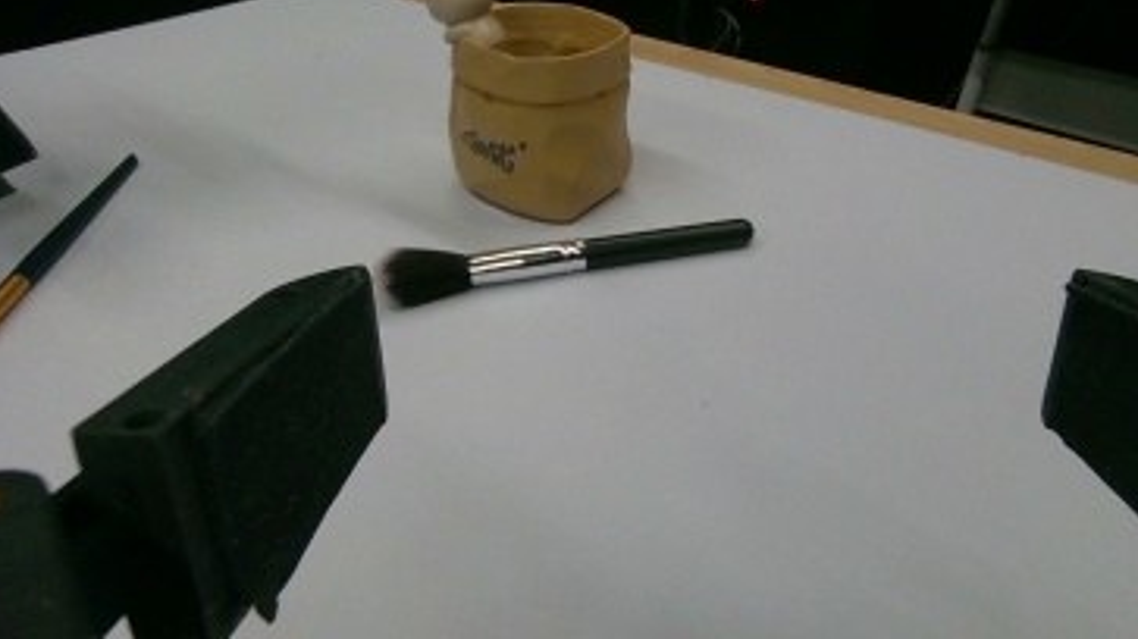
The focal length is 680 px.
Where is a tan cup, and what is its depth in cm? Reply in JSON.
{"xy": [540, 108], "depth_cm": 27.2}
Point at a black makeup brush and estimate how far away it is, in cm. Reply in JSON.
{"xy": [569, 255], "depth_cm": 27.0}
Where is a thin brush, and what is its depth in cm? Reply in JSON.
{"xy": [57, 242], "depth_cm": 27.9}
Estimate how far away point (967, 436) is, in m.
0.212
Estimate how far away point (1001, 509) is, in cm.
19.2
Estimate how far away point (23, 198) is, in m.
0.313
